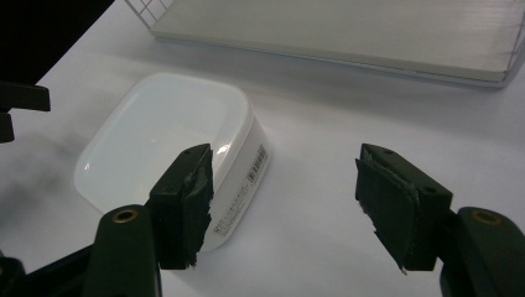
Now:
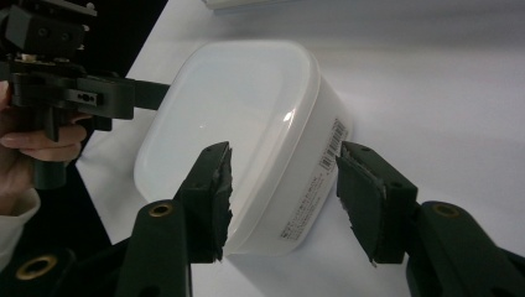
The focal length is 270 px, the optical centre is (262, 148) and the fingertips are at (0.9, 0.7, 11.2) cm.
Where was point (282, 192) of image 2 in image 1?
[219, 195]
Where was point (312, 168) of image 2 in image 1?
[241, 180]
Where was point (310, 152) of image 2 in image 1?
[241, 168]
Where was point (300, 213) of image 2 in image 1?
[229, 214]
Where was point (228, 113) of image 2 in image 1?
[177, 132]
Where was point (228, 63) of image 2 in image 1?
[179, 93]
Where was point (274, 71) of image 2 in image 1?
[219, 105]
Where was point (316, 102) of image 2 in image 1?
[249, 131]
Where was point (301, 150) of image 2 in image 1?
[235, 165]
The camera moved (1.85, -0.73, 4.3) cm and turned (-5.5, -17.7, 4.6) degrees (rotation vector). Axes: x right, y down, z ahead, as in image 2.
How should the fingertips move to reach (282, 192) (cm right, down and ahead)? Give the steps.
Same point in image 1: (219, 195)
Lens distortion: small
With the camera's turn undone = (219, 195) rotated by (5.5, 17.7, -4.6) degrees = (306, 168)
Parallax in x = 306 − 282 = 24 px
Pixels from centre = 306 − 262 = 44 px
Depth = (focal length × move right − pixels from centre × move ahead) / parallax = (270 × 1.85 − 44 × 4.3) / 24 = (499.5 − 189.2) / 24 = 310.3 / 24 = 12.9 cm
Right of the camera = (x − centre x) × depth / focal length = (282 − 262) × 12.9 / 270 = 1.0 cm
Down from the camera = (y − centre y) × depth / focal length = (192 − 148) × 12.9 / 270 = 2.1 cm
From the fingertips = (right, down, depth) − fingertips = (1.0, 2.1, 12.9) − (0.9, 0.7, 11.2) = (0.1, 1.4, 1.7) cm
Would closing now pinch that exact spot? no
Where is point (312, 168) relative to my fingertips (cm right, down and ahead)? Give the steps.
Same point in image 1: (241, 180)
Lens distortion: small
With the camera's turn undone = (241, 180) rotated by (5.5, 17.7, -4.6) degrees = (327, 152)
Parallax in y = 152 − 168 = -16 px
Pixels from centre = 152 − 148 = 4 px
Depth = (focal length × move down − pixels from centre × move ahead) / parallax = (270 × (-0.73) − 4 × 4.3) / (-16) = (-197.1 − 17.2) / (-16) = -214.3 / (-16) = 13.4 cm
Right of the camera = (x − centre x) × depth / focal length = (312 − 262) × 13.4 / 270 = 2.5 cm
Down from the camera = (y − centre y) × depth / focal length = (168 − 148) × 13.4 / 270 = 1.0 cm
From the fingertips = (right, down, depth) − fingertips = (2.5, 1.0, 13.4) − (0.9, 0.7, 11.2) = (1.6, 0.3, 2.2) cm
Would closing now pinch that exact spot? no
